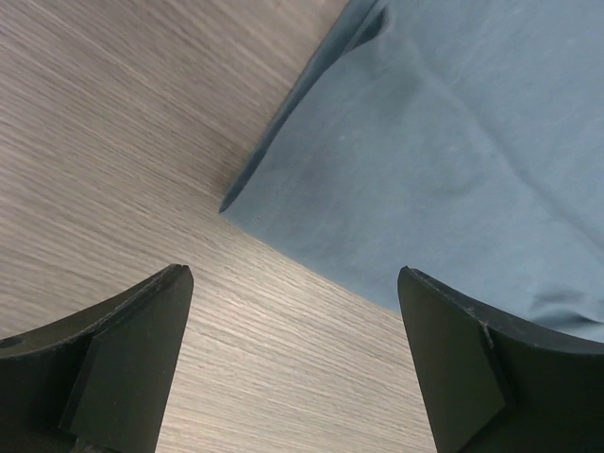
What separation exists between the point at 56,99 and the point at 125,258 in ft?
0.25

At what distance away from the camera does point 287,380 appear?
0.23 metres

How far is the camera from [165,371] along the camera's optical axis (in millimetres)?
119

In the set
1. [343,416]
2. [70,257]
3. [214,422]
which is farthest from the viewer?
[343,416]

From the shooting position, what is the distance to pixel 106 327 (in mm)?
84

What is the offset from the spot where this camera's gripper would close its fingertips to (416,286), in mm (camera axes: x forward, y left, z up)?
(-23, -42, -2)

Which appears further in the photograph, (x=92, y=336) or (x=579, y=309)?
(x=579, y=309)

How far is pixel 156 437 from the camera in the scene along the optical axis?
0.11m

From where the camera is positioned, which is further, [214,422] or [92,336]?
[214,422]

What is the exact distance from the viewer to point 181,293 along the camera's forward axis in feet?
0.44

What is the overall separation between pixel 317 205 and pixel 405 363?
137 mm

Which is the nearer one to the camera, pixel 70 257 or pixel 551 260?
pixel 70 257

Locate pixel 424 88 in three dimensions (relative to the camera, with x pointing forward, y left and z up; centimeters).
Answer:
(19.5, -6.4, 7.4)

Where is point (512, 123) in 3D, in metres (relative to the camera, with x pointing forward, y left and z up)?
(0.217, -0.124, 0.062)

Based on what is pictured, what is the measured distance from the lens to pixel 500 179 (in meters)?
0.23

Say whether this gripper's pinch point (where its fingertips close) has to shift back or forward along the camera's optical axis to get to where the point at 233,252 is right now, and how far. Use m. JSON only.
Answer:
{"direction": "forward", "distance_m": 0.048}

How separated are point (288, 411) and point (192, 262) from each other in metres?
0.12

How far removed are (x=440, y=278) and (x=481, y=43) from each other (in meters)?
0.14

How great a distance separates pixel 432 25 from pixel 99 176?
177mm

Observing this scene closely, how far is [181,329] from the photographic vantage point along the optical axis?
13.5cm

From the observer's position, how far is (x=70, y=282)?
179 mm

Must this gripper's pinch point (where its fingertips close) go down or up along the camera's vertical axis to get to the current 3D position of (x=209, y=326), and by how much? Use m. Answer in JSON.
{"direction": "down", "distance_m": 0.036}

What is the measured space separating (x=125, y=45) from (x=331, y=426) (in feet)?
0.84

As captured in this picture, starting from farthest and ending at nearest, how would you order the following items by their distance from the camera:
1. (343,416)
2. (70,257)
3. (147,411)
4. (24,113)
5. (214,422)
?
1. (343,416)
2. (214,422)
3. (70,257)
4. (24,113)
5. (147,411)

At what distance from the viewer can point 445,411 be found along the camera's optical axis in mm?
103

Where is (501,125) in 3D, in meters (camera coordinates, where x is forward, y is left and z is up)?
(0.216, -0.117, 0.060)

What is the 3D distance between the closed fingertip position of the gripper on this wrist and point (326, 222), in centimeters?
6.2
